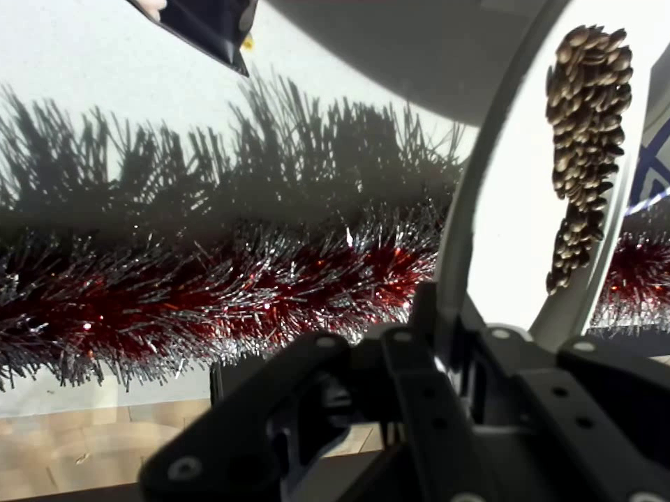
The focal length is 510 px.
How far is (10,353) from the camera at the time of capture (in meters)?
0.27

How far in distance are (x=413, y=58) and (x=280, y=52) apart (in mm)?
69

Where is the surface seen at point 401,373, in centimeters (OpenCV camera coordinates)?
(1.4, 2.6, 10.6)

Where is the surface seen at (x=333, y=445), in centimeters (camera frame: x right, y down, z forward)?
(0.0, 4.6, 12.0)

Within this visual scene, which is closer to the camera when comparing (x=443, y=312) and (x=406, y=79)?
(x=443, y=312)

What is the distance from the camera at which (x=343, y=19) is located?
245 mm

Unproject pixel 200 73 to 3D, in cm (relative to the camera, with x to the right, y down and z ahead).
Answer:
(-6.4, -8.4, 24.5)

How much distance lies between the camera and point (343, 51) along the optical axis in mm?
254

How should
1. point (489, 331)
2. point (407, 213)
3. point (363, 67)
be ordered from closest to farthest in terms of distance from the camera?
point (489, 331) → point (363, 67) → point (407, 213)

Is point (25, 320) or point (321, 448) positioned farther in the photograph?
point (25, 320)

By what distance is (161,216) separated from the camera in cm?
28.6

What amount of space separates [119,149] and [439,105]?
0.559ft

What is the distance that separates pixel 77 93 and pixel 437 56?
0.18 metres

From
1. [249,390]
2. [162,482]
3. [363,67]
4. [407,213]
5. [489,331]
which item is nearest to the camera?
[162,482]

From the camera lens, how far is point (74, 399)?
1.05 meters

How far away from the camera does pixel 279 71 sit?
0.25m

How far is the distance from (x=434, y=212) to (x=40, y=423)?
1184 millimetres

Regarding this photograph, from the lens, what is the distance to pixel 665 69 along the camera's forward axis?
12.02 inches

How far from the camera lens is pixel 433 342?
0.13 meters

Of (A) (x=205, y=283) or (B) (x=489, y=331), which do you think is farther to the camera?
(A) (x=205, y=283)

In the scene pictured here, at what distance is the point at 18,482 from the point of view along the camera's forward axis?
129.7 centimetres

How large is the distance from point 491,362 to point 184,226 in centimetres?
21.8

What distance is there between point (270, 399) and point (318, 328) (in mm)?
222
